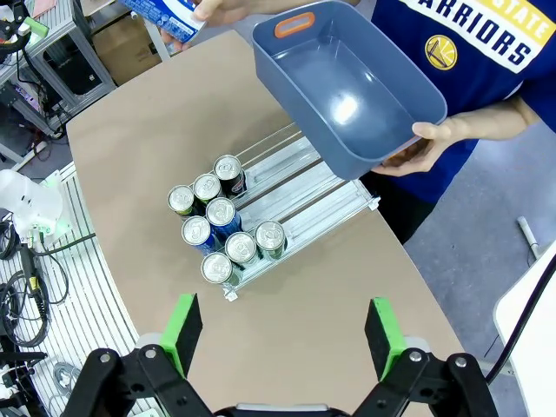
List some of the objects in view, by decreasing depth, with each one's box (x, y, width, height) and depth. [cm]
- cardboard box: [93, 16, 68, 69], 158.9 cm
- white table: [0, 162, 157, 255], 74.9 cm
- soda can: [214, 155, 33, 42], 57.6 cm
- soda can: [193, 174, 30, 30], 56.2 cm
- soda can: [168, 185, 27, 33], 55.9 cm
- soda can: [206, 197, 36, 45], 53.3 cm
- soda can: [182, 216, 37, 39], 52.4 cm
- soda can: [255, 221, 33, 39], 51.8 cm
- soda can: [225, 232, 35, 37], 51.5 cm
- soda can: [201, 252, 41, 34], 50.8 cm

